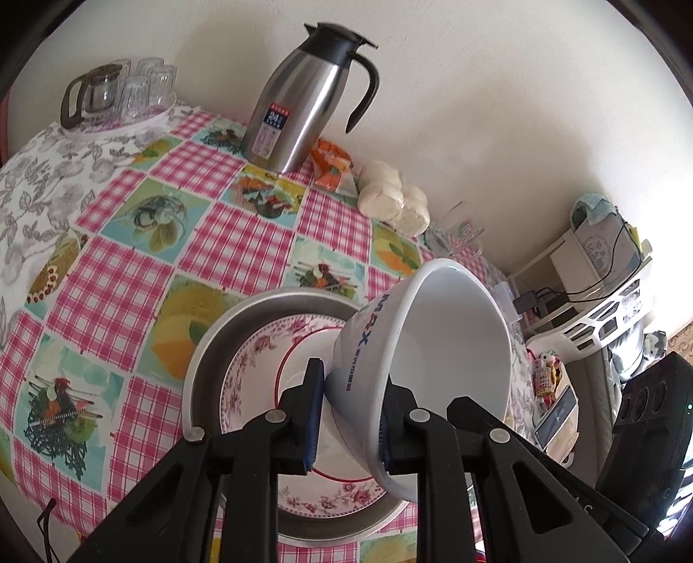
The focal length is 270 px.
[request] Quick one: depth of the orange packet @ (x=331, y=169)?
A) 14 cm
B) 43 cm
C) 24 cm
[reply] B
[request] between the floral plate @ (x=264, y=368) and the metal pan @ (x=208, y=346) which is further from camera
A) the floral plate
B) the metal pan
[reply] A
[request] Which object has the greater depth, the spot at pixel (x=337, y=156) or the steel thermos jug @ (x=302, y=95)?
A) the steel thermos jug @ (x=302, y=95)
B) the spot at pixel (x=337, y=156)
[reply] B
[request] Compared to the spot at pixel (x=358, y=407), how much farther from the lens is the spot at pixel (x=152, y=425)?
A) 13 cm
B) 6 cm
C) 9 cm
D) 20 cm
[reply] C
[request] How far does the camera sit from the spot at pixel (x=157, y=356)?
A) 10 cm
B) 20 cm
[reply] B
[request] Please tell me whether the spot at pixel (x=481, y=138) or the spot at pixel (x=428, y=208) is farther from the camera.
A) the spot at pixel (x=428, y=208)
B) the spot at pixel (x=481, y=138)
[reply] A
[request] From where this photo was taken, how far away is the spot at pixel (x=222, y=161)?
A) 116 cm
B) 36 cm
C) 20 cm
D) 65 cm
[reply] B
[request] How far are the floral plate @ (x=264, y=368) and the steel thermos jug @ (x=302, y=95) from each other?
A) 12 cm
B) 7 cm
C) 37 cm
D) 21 cm
[reply] C
